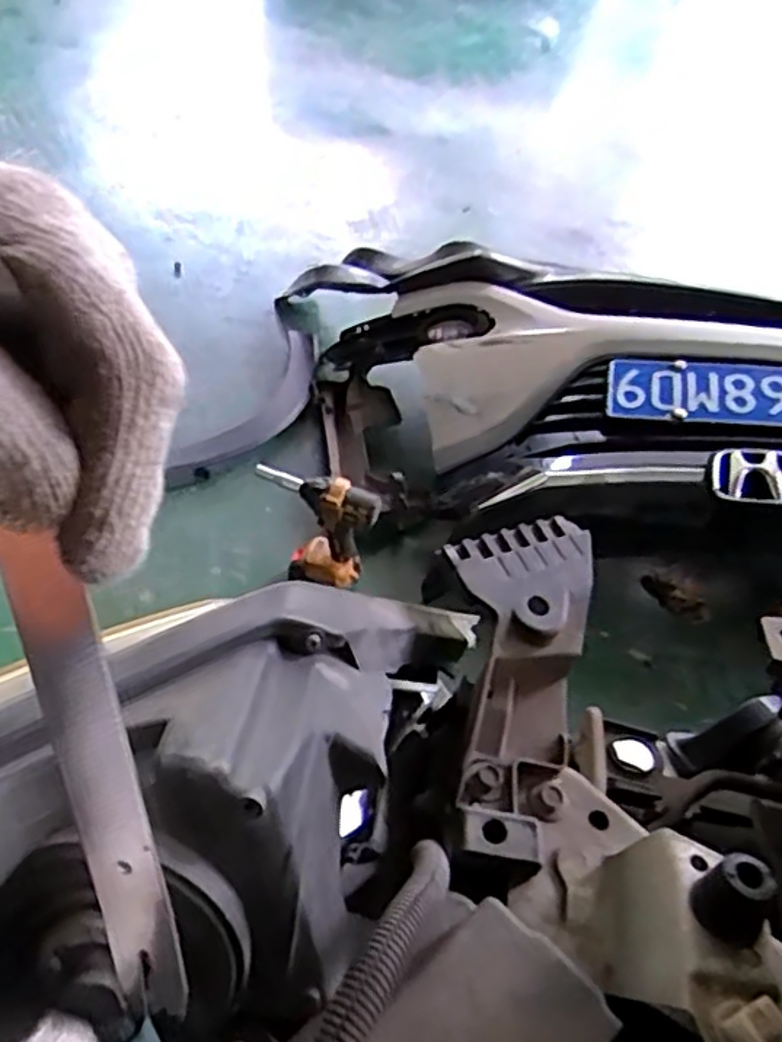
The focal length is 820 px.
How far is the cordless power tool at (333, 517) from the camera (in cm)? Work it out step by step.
Opposite edges: (257, 465), (350, 587)
Actual size parallel to the image plane ≈ 25.9 cm
Size in the image = √((350 − 257)² + (587 − 465)²) = 153 px
Distance from the camera = focal length × actual size / size in the image = 820 × 25.9 / 153 = 138.8 cm
